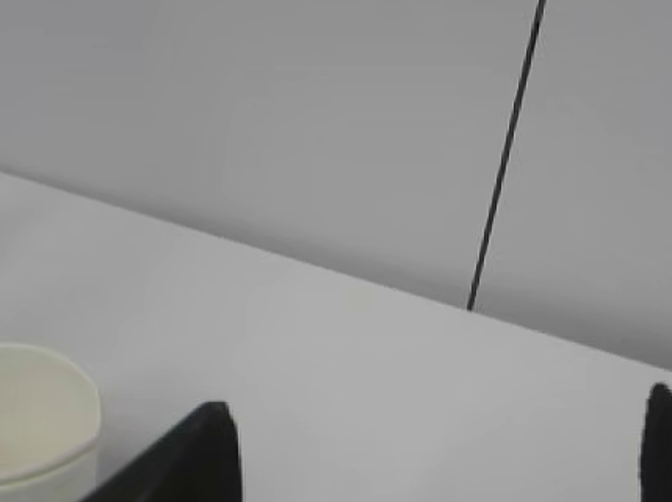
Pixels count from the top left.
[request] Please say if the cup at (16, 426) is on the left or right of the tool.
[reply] Should be left.
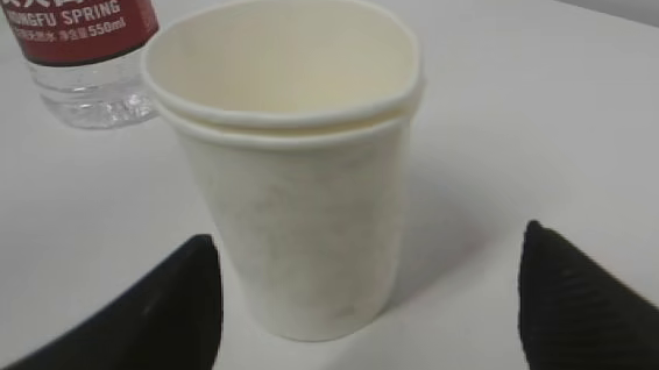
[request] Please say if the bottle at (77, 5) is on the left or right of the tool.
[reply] Should be left.
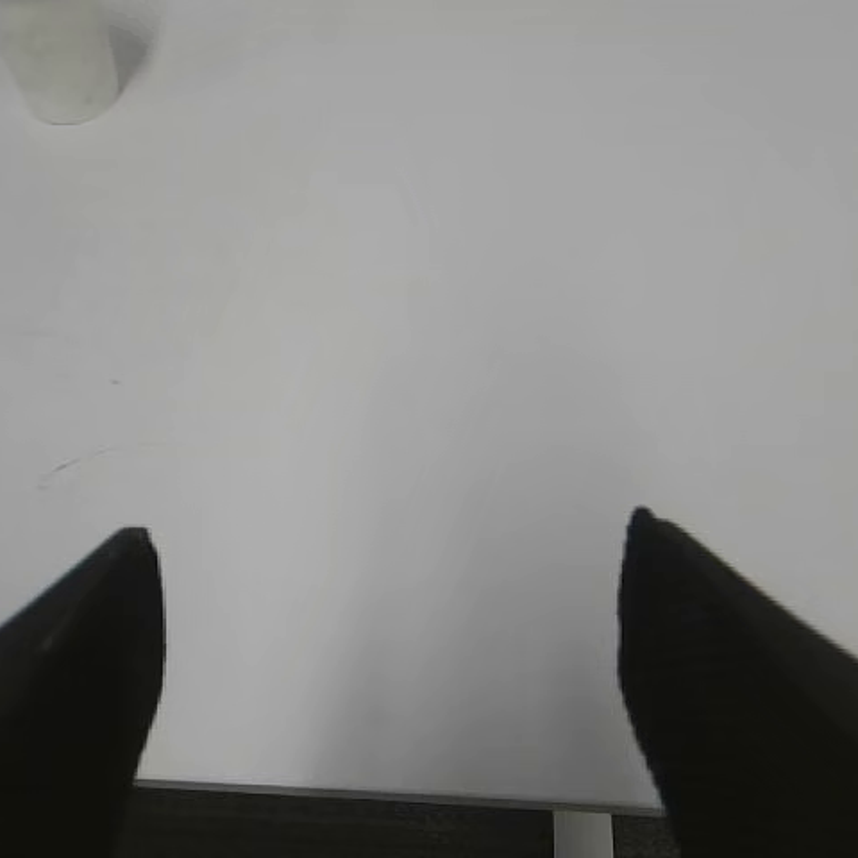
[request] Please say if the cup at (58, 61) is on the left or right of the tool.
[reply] Should be left.
